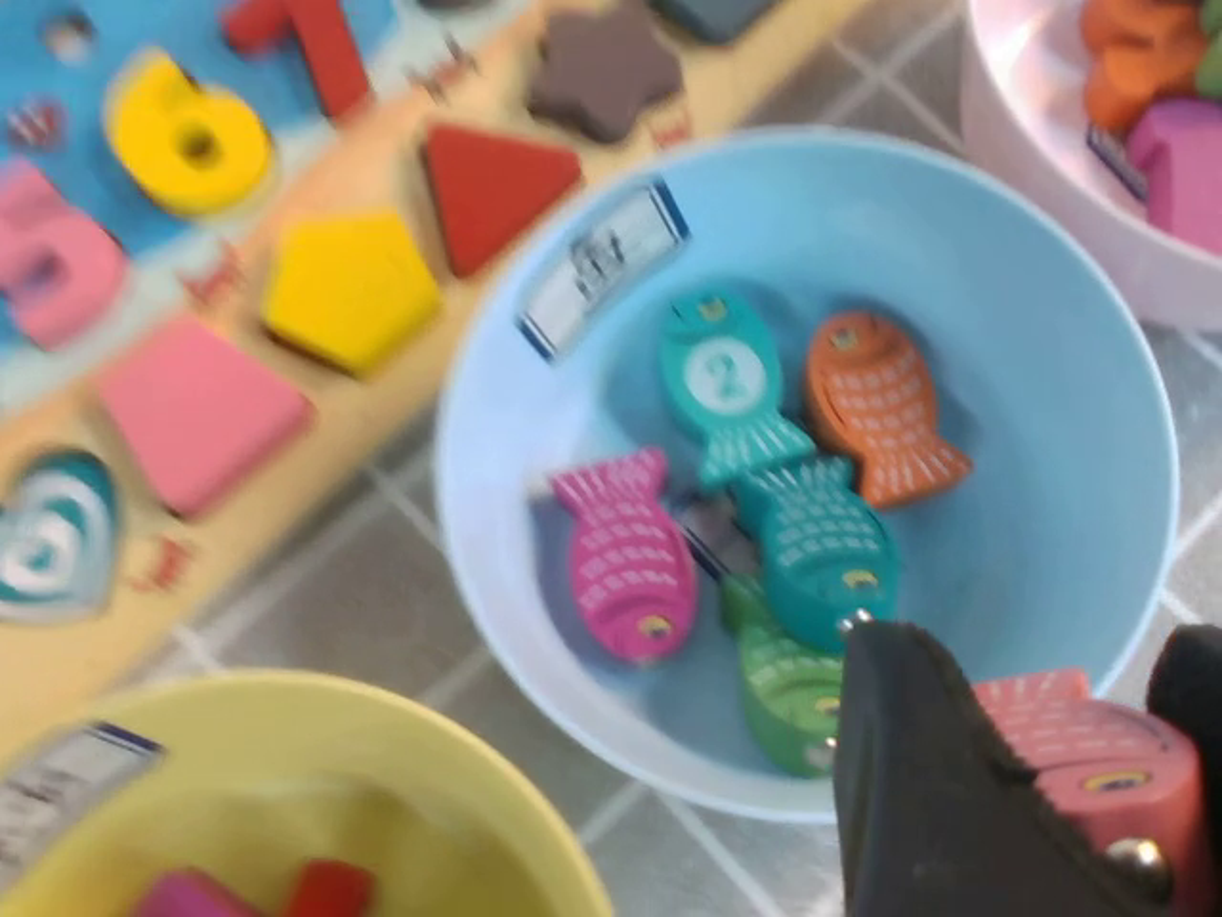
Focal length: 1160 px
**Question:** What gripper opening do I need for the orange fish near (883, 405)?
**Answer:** The orange fish near (883, 405) is approximately 2.6 centimetres in width.

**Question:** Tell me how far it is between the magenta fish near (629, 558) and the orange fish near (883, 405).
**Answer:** The direct distance between the magenta fish near (629, 558) and the orange fish near (883, 405) works out to 5.9 centimetres.

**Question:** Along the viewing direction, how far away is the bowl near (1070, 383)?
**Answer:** The bowl near (1070, 383) lies at roughly 21.3 centimetres from the camera.

